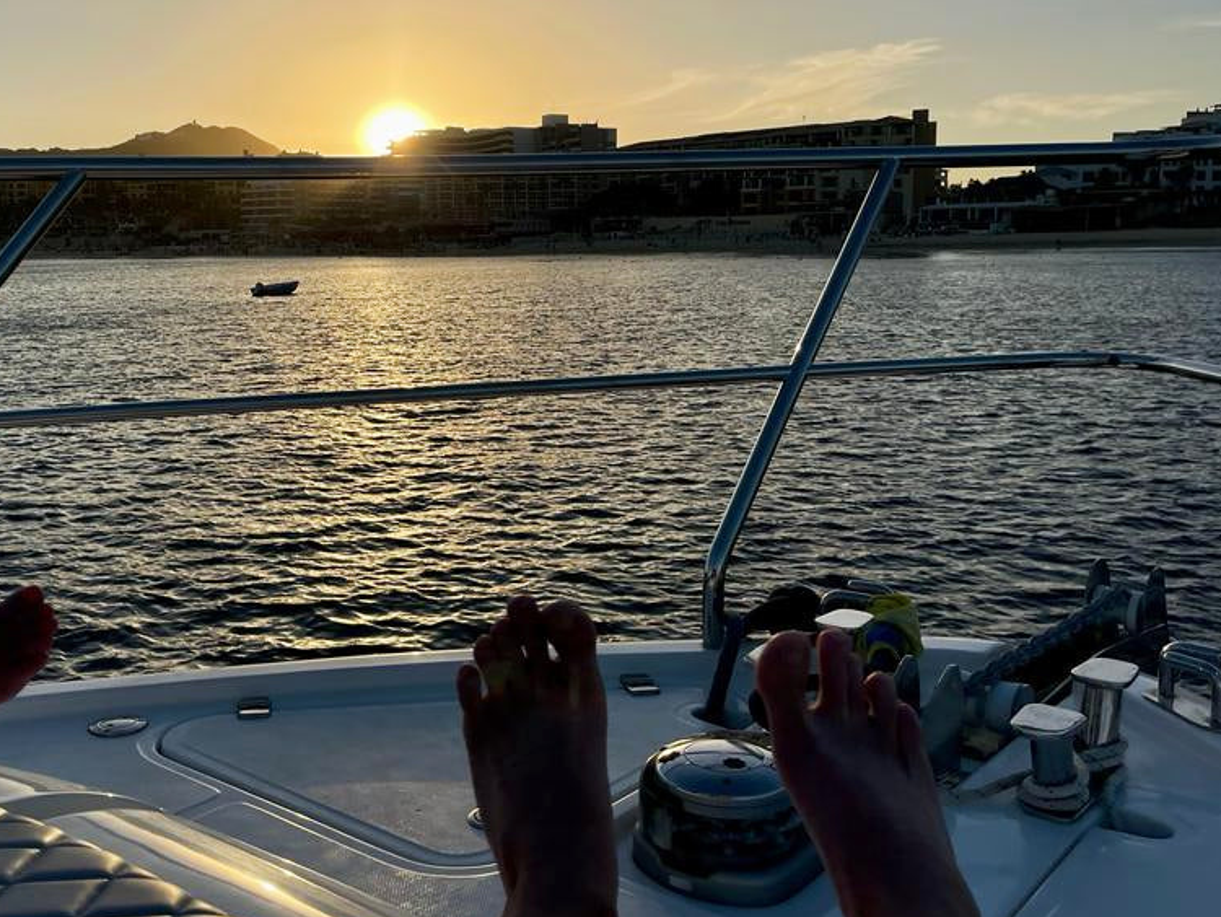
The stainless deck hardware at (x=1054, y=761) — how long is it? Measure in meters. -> 0.126 meters
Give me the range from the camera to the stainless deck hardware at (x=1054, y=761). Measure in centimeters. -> 172.9 centimeters
